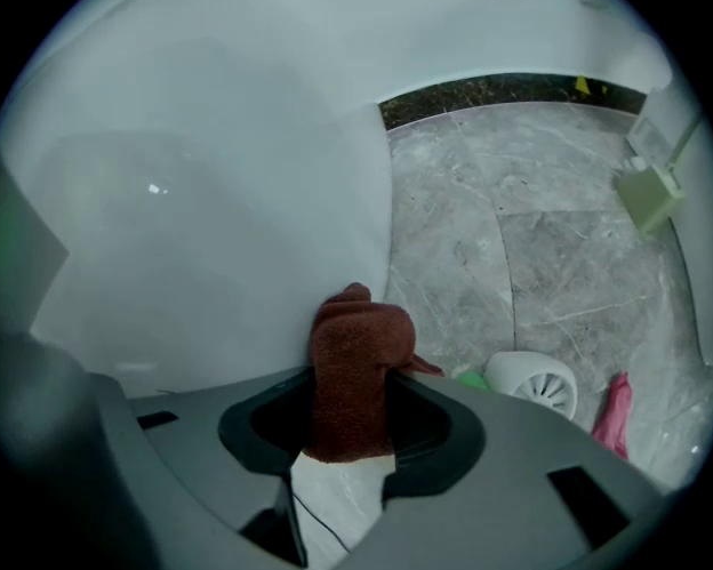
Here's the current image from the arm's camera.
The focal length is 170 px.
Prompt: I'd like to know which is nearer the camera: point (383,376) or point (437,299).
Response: point (383,376)

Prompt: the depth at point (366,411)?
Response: about 7.5 cm

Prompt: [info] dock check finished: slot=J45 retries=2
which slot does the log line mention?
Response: the log line says the slot is J45.

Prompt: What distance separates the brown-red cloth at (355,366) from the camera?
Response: about 8.1 cm

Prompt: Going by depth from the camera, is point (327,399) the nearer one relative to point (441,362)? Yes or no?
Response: yes

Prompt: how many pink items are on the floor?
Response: just one

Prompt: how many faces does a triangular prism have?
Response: five faces

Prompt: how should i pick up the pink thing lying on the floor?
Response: pinch it gently from above

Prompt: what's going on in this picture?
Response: a gripper is holding a brownish-red cloth next to a smooth white surface, with a grey marbled tile floor and a few other items off to the right.

